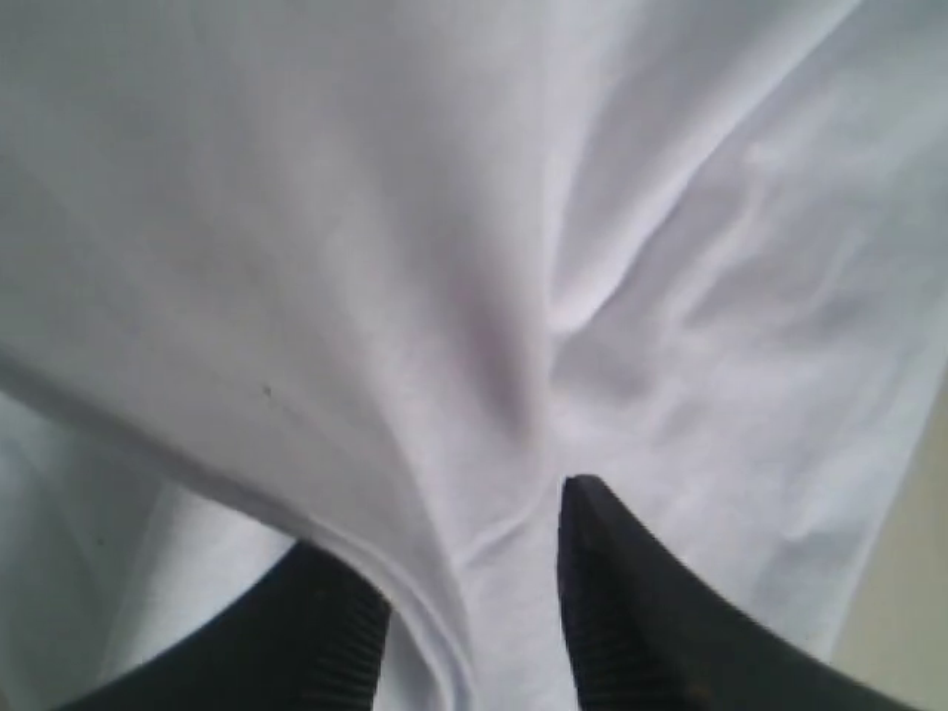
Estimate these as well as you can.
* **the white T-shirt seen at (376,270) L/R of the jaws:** Left.
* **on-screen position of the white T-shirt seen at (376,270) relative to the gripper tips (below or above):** Above.
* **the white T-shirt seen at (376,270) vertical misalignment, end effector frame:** 3 cm up.
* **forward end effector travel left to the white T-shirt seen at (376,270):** 4 cm.
